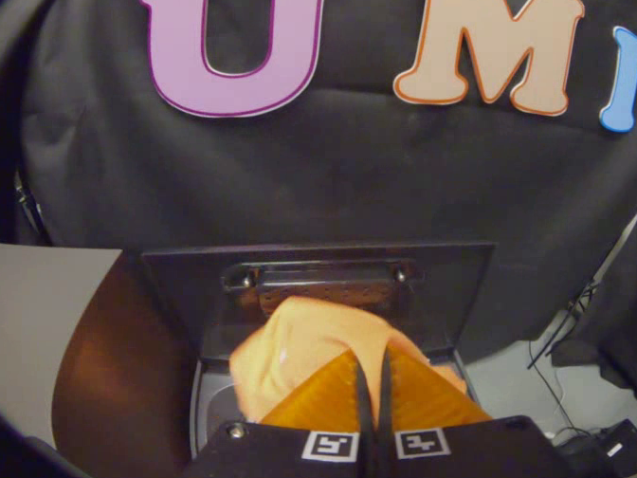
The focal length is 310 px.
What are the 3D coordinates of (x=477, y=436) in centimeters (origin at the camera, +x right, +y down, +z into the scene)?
(3.8, 6.3, 5.9)

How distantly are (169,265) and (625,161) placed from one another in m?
0.907

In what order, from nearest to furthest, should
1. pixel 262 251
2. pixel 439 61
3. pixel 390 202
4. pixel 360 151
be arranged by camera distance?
pixel 262 251
pixel 439 61
pixel 360 151
pixel 390 202

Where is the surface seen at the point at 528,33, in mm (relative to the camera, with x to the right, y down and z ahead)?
(293, -355, 282)

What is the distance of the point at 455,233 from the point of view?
57.0cm

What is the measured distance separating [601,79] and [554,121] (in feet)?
0.563

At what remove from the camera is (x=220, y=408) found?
35.0cm

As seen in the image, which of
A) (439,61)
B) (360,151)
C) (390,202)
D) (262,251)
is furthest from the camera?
(390,202)

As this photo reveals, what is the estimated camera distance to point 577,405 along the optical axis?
0.906 meters

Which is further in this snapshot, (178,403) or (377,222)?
(377,222)

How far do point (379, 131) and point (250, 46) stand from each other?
24.4cm

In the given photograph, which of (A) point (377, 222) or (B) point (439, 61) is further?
(A) point (377, 222)

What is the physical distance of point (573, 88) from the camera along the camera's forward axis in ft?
1.141

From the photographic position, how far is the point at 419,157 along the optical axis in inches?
18.27

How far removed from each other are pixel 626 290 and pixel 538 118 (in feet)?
3.201

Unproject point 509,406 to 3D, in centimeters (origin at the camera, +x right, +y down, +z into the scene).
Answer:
(81.8, 91.5, 103.1)

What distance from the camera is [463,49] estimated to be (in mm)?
314

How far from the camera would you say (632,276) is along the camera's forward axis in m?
0.691

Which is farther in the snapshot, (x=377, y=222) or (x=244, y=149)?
(x=377, y=222)

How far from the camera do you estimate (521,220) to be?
55.0 cm

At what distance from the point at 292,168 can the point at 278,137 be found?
0.062m

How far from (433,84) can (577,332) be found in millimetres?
1405

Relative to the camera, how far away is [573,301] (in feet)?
3.109
